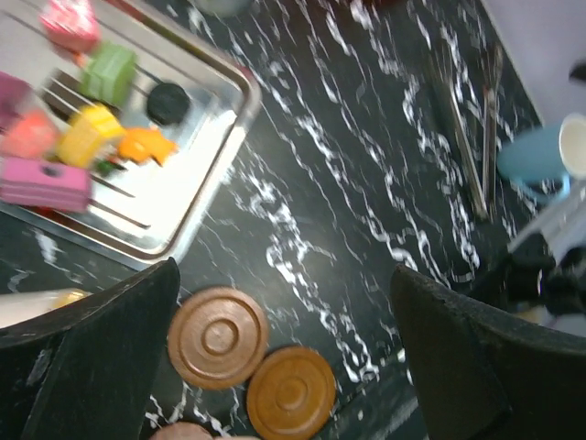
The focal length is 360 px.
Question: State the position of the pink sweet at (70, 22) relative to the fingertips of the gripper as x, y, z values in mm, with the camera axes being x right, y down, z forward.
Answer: -202, -207, 184

